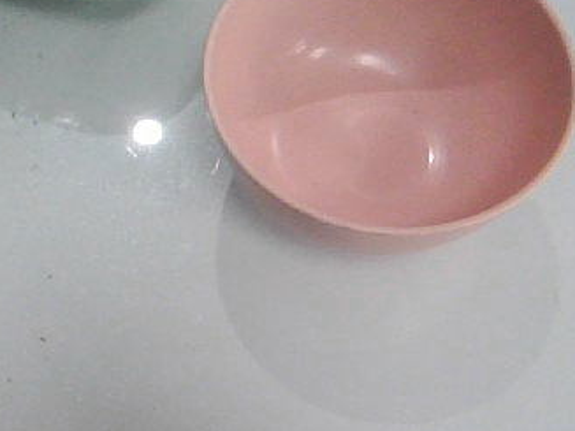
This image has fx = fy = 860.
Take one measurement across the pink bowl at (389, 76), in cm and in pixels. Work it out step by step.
Physical size ≈ 13.8 cm
Opposite edges: (204, 80), (574, 80)
Size in the image = 574 − 204 = 370 px
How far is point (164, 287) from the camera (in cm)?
35.3
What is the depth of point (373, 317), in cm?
34.7
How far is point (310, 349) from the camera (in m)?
0.342
